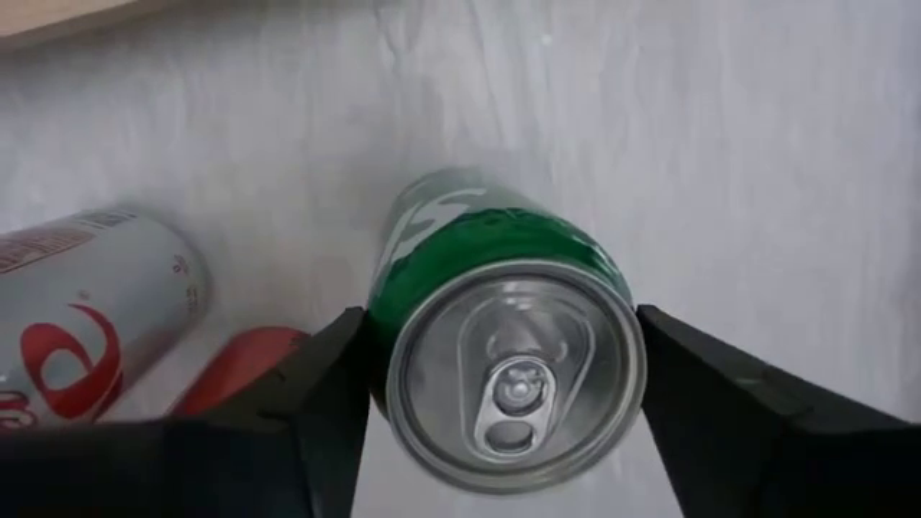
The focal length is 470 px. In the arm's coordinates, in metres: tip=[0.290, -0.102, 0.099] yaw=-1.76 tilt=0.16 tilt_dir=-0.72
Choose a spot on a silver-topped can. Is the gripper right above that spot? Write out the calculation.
Silver-topped can: pixel (507, 335)
Spot straight below the gripper: (500, 336)
Gap right in the picture: about -0.002 m
Gap up in the picture: about 0.007 m
Picture right, in the arm's axes = (cos(yaw), sin(yaw)) = (cos(-1.76), sin(-1.76)) = (-0.188, -0.982)
Picture up, in the arm's axes = (-sin(yaw), cos(yaw)) = (0.982, -0.188)
Move = gap right * picture right + gap up * picture up = -0.002 * (-0.188, -0.982) + 0.007 * (0.982, -0.188) = (0.007, 0.001) m
Goal = tip + move = (0.290, -0.102) + (0.007, 0.001) = (0.297, -0.101) m
Distance to move = sqrt(0.007^2 + 0.001^2) = 0.007 m
Lined up (within 0.02 m)? 0.007 < 0.02, so yes
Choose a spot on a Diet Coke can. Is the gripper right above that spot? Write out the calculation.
Diet Coke can: pixel (104, 278)
Spot straight below the gripper: (500, 336)
Gap right in the picture: about -0.113 m
Gap up in the picture: about 0.005 m
Picture right, in the arm's axes = (cos(yaw), sin(yaw)) = (cos(-1.76), sin(-1.76)) = (-0.188, -0.982)
Picture up, in the arm's axes = (-sin(yaw), cos(yaw)) = (0.982, -0.188)
Move = gap right * picture right + gap up * picture up = -0.113 * (-0.188, -0.982) + 0.005 * (0.982, -0.188) = (0.026, 0.110) m
Goal = tip + move = (0.290, -0.102) + (0.026, 0.110) = (0.316, 0.008) m
Distance to move = sqrt(0.026^2 + 0.110^2) = 0.113 m
Lined up (within 0.02 m)? 0.113 >= 0.02, so no
